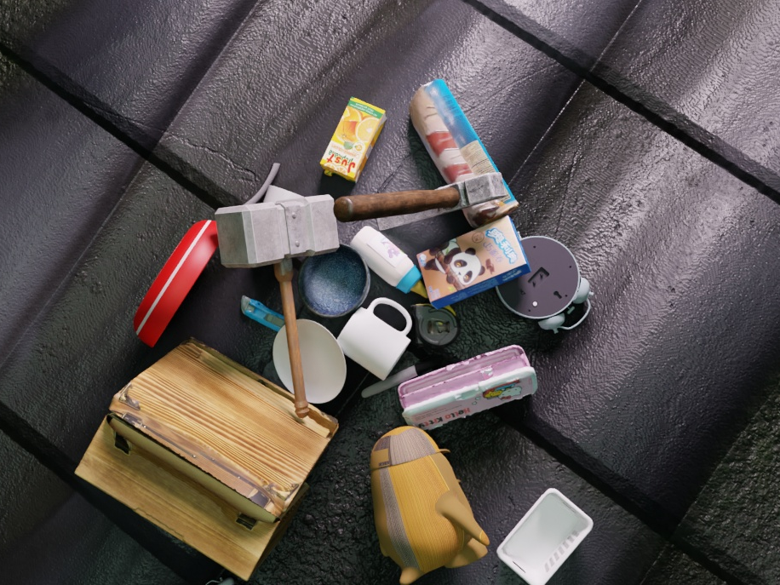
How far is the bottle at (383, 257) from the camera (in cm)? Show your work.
Opposite edges: (355, 235), (426, 296)
True size across the view ≈ 14.5 cm
Size in the image = √((426 - 355)² + (296 - 235)²) = 94 px
Focal length ≈ 780 px
Depth = focal length · true size / size in the image = 780 · 14.5 / 94 = 120.3 cm
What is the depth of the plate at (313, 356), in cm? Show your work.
Opposite edges: (309, 319), (309, 403)
True size across the view ≈ 12.9 cm
Size in the image = 403 - 319 = 84 px
Depth = focal length · true size / size in the image = 780 · 12.9 / 84 = 119.8 cm
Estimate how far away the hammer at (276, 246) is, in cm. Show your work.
Opposite edges: (275, 188), (304, 417)
True size across the view ≈ 33.3 cm
Size in the image = √((304 - 275)² + (417 - 188)²) = 231 px
Depth = focal length · true size / size in the image = 780 · 33.3 / 231 = 112.4 cm
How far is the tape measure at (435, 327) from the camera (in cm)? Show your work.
Opposite edges: (414, 325), (458, 325)
True size across the view ≈ 6.7 cm
Size in the image = 458 - 414 = 44 px
Depth = focal length · true size / size in the image = 780 · 6.7 / 44 = 118.8 cm
